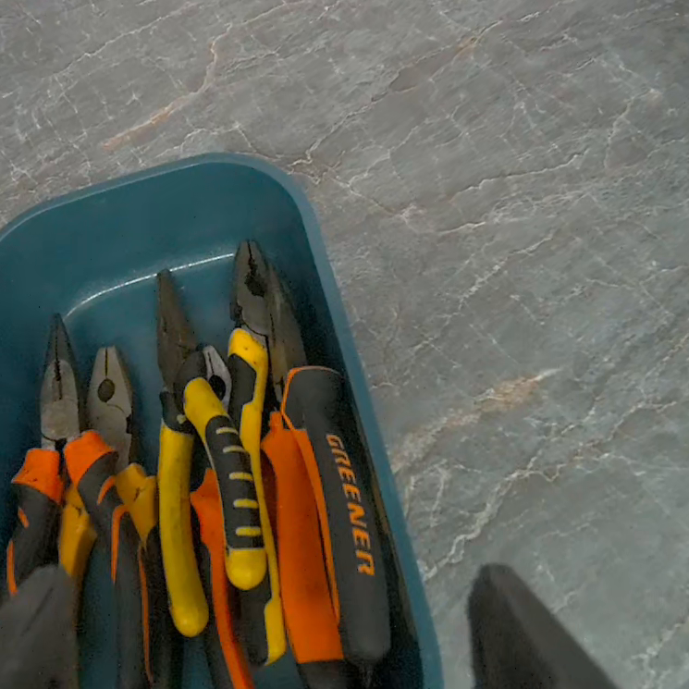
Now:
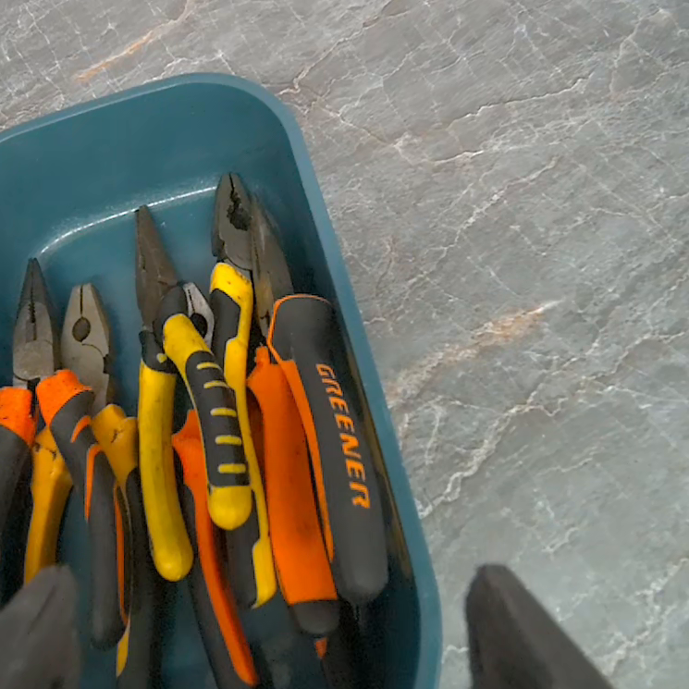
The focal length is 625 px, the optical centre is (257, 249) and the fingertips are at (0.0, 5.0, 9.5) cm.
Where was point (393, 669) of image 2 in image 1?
out of view
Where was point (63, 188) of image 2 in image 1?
[89, 252]
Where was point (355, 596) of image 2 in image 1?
[361, 660]
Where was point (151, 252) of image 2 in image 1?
[172, 316]
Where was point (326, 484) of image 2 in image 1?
[333, 551]
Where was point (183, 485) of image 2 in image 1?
[200, 542]
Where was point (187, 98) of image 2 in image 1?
[206, 175]
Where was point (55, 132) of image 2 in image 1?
[83, 203]
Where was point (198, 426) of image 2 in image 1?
[216, 487]
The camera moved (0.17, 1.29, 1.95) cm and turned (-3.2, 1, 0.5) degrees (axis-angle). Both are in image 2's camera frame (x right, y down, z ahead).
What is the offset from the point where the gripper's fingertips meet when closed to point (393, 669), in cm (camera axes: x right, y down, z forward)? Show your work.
Match in image 1: out of view, so can't triangulate
Depth: about 18.5 cm
Right of the camera: about 4.0 cm
Down from the camera: about 11.7 cm
Offset = (right, down, depth) - fingertips = (4.0, 11.7, 18.5) - (0.0, 5.0, 9.5) = (4.0, 6.7, 9.0) cm
Between the fingers? no
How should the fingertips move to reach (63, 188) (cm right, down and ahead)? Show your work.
Match in image 1: (89, 252)
Lens distortion: small, but non-square pixels can throw off triangulation
Depth: about 29.8 cm
Right of the camera: about -9.3 cm
Down from the camera: about -2.7 cm
Offset = (right, down, depth) - fingertips = (-9.3, -2.7, 29.8) - (0.0, 5.0, 9.5) = (-9.3, -7.7, 20.3) cm
Between the fingers? no
